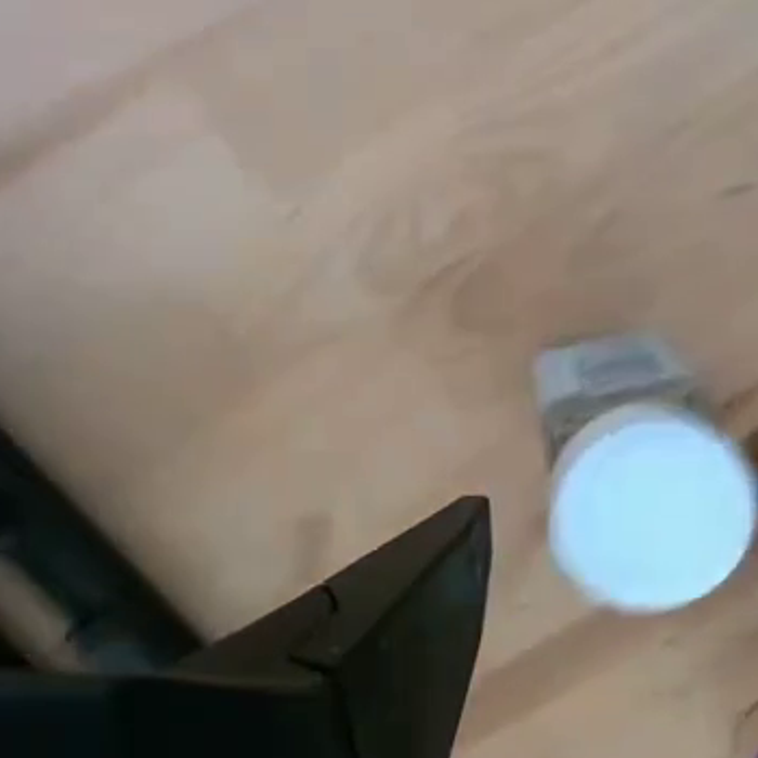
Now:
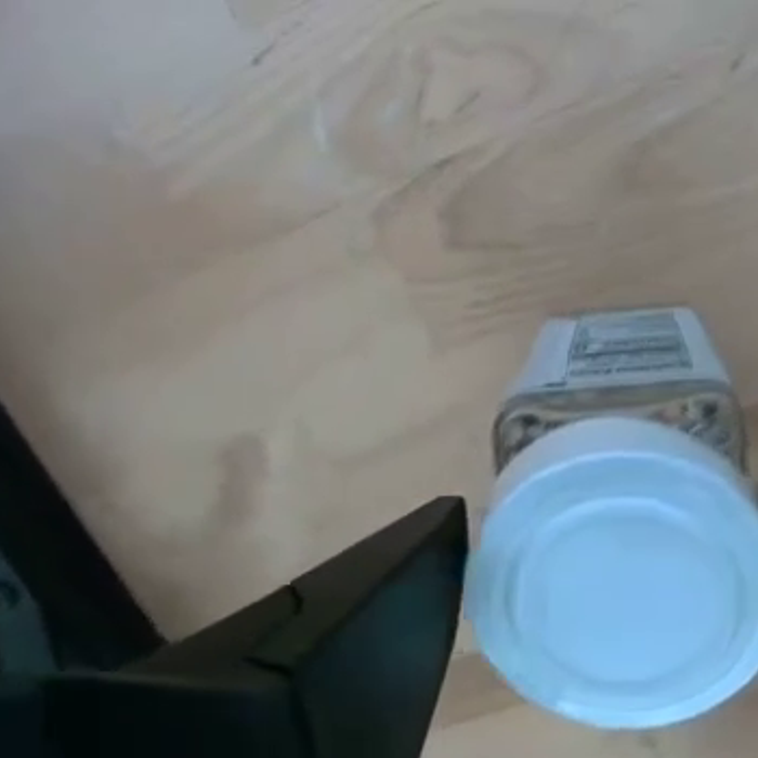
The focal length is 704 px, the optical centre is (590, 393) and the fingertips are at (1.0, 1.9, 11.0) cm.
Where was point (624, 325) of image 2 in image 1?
[607, 347]
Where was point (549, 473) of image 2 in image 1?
[594, 449]
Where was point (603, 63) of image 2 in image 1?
[550, 179]
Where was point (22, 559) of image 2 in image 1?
[150, 649]
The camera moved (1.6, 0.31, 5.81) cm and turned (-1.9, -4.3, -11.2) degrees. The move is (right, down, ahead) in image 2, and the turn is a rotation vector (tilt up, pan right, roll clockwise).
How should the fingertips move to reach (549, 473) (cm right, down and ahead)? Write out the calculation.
In image 1: (594, 449)
Lens distortion: small
Without the rotation = (594, 449) rotated by (1.9, 4.3, 11.2) degrees = (638, 431)
Parallax in x = 638 - 549 = 89 px
Pixels from centre = 638 - 590 = 48 px
Depth = (focal length * move right - pixels from centre * move ahead) / parallax = (704 * 1.6 - 48 * 5.81) / 89 = (1126.4 - 278.88) / 89 = 847.52 / 89 = 9.5 cm
Right of the camera = (x - centre x) * depth / focal length = (549 - 590) * 9.5 / 704 = -0.6 cm
Down from the camera = (y - centre y) * depth / focal length = (473 - 393) * 9.5 / 704 = 1.1 cm
From the fingertips = (right, down, depth) - fingertips = (-0.6, 1.1, 9.5) - (1.0, 1.9, 11.0) = (-1.6, -0.8, -1.5) cm
Between the fingers? maybe
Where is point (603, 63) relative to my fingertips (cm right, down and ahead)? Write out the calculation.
In image 1: (550, 179)
Lens distortion: small
Without the rotation = (550, 179) rotated by (1.9, 4.3, 11.2) degrees = (648, 155)
Parallax in y = 155 - 63 = 92 px
Pixels from centre = 155 - 393 = -238 px
Depth = (focal length * move down - pixels from centre * move ahead) / parallax = (704 * 0.31 - (-238) * 5.81) / 92 = (218.24 - (-1382.78)) / 92 = 1601.02 / 92 = 17.4 cm
Right of the camera = (x - centre x) * depth / focal length = (603 - 590) * 17.4 / 704 = 0.3 cm
Down from the camera = (y - centre y) * depth / focal length = (63 - 393) * 17.4 / 704 = -8.2 cm
From the fingertips = (right, down, depth) - fingertips = (0.3, -8.2, 17.4) - (1.0, 1.9, 11.0) = (-0.7, -10.1, 6.4) cm
Between the fingers? no
